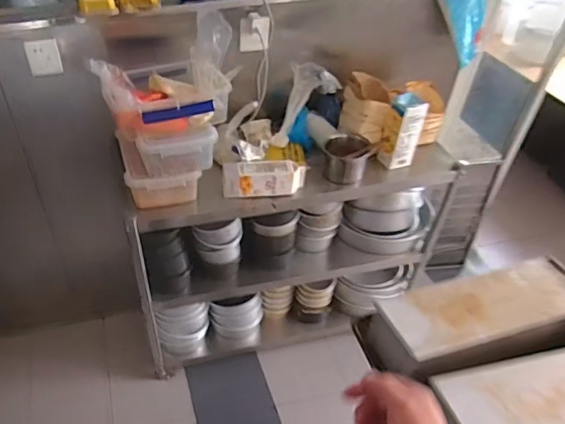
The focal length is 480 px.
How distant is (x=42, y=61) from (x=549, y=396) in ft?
4.74

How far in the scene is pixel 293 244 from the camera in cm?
172.4

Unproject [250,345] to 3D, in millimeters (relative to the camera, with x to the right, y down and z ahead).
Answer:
(-139, 552, 1916)

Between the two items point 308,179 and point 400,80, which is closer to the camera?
point 308,179

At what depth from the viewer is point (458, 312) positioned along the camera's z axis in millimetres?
897

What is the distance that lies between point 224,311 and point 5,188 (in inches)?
35.29

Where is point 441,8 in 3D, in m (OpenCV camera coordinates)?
(0.466, -0.604, 1.688)

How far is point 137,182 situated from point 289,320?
3.078 feet

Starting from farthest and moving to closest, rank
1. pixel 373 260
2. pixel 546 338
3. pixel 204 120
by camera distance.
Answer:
pixel 373 260, pixel 204 120, pixel 546 338

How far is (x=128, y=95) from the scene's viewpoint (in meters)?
1.17

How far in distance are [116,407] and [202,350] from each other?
0.40 m

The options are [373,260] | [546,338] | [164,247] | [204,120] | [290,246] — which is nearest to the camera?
[546,338]

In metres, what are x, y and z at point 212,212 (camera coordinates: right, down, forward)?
(-0.227, 0.006, 1.495)

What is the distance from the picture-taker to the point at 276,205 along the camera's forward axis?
149.4 centimetres

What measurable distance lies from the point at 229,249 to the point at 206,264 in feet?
0.31

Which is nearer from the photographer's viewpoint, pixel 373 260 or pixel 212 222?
pixel 212 222

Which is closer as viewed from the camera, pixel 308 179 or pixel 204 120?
pixel 204 120

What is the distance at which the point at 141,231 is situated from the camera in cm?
139.3

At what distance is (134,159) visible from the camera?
52.20 inches

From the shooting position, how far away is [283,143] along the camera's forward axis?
1593mm

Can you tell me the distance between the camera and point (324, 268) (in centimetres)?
186.5

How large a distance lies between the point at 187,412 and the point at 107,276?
667mm

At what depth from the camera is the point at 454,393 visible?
2.482 ft
